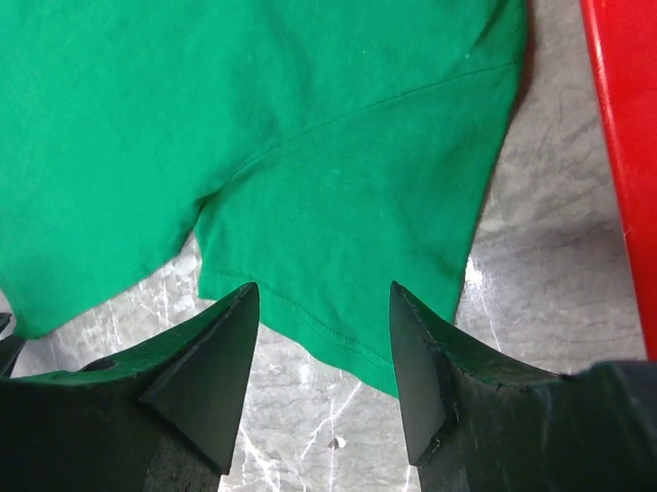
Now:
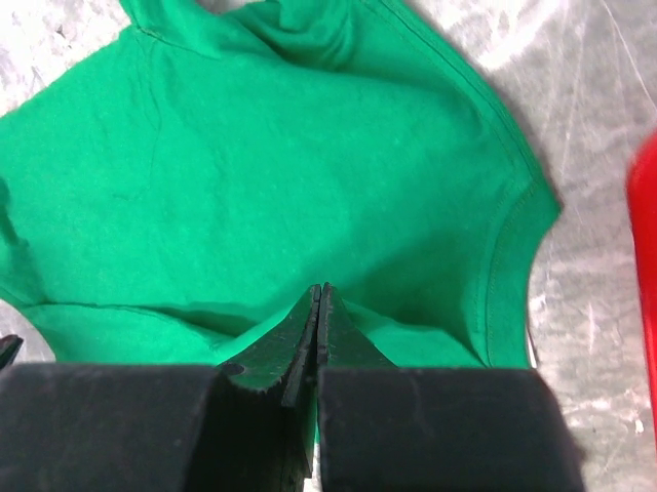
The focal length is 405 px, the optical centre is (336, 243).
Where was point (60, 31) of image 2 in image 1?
out of view
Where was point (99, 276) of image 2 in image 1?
out of view
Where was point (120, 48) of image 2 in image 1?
out of view
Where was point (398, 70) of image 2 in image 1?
out of view
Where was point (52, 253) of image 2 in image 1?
out of view
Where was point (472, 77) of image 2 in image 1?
out of view
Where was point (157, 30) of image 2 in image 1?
out of view
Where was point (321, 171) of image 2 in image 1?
out of view
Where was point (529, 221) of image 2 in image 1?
out of view
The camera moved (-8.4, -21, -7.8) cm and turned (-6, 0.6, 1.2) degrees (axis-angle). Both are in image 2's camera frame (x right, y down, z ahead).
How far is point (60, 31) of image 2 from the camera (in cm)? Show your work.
In image 1: out of view, so can't triangulate
Depth ≈ 32.0 cm
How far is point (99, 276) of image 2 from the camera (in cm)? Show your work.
In image 1: out of view, so can't triangulate
Depth ≈ 42.1 cm
